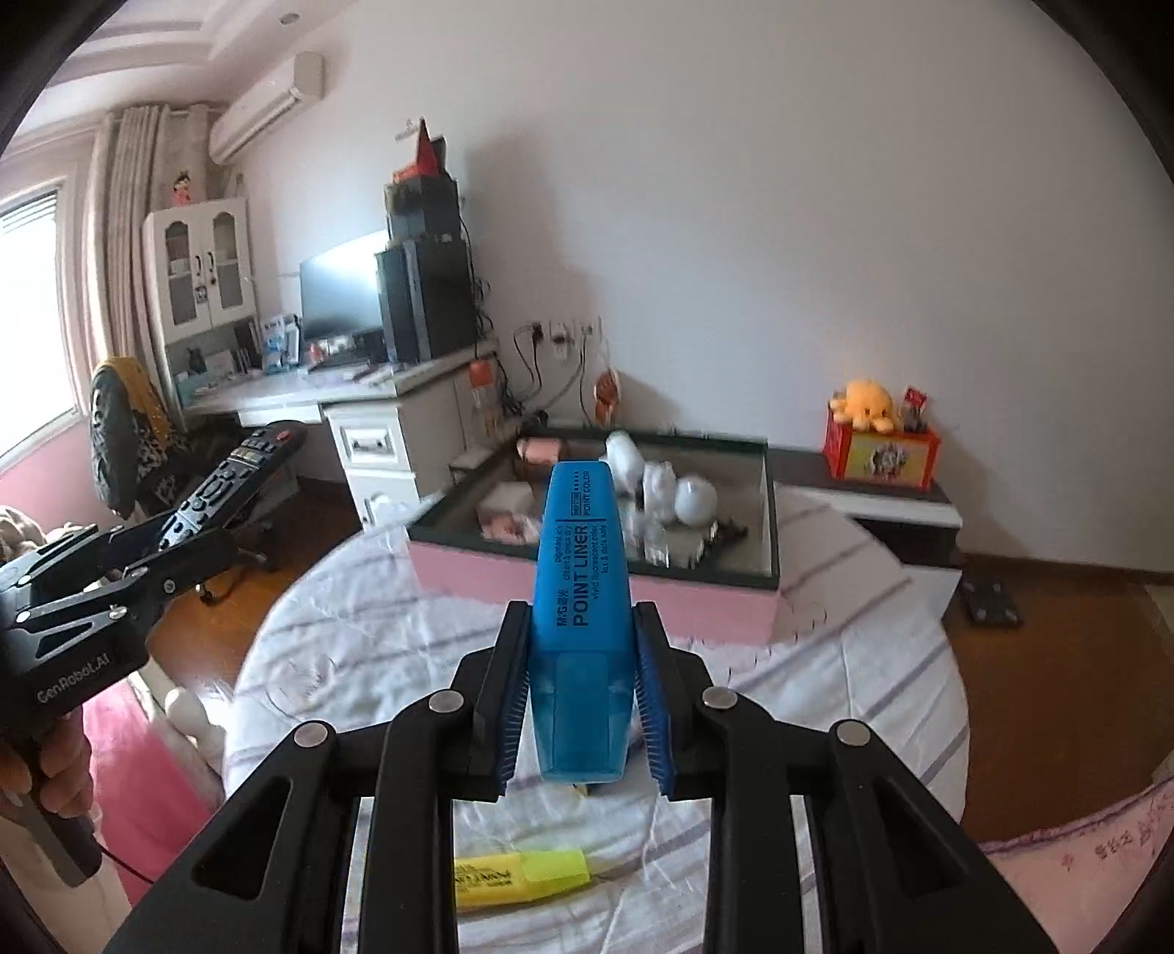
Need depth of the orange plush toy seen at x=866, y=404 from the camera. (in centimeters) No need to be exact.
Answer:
99 cm, roughly.
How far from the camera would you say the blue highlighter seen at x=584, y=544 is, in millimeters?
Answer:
Somewhere near 124 mm.
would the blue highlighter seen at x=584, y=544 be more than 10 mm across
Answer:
yes
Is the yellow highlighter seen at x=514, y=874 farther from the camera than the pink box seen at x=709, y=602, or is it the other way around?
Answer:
The pink box is further.
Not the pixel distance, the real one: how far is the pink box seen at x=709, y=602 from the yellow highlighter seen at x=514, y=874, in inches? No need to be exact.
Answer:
They're about 8 in apart.
